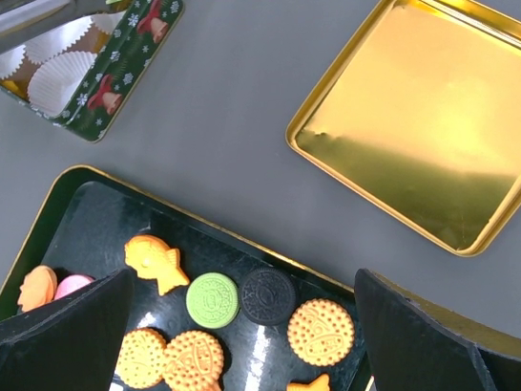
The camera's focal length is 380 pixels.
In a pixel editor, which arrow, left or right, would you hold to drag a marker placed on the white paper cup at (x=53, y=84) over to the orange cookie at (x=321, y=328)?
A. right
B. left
A. right
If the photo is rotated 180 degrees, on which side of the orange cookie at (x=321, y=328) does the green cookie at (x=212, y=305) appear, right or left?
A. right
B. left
A. right
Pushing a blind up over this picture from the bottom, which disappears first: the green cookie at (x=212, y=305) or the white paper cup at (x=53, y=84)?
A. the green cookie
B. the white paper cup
A. the green cookie
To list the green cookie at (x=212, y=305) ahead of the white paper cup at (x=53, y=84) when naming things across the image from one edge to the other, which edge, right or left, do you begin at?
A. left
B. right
B. right
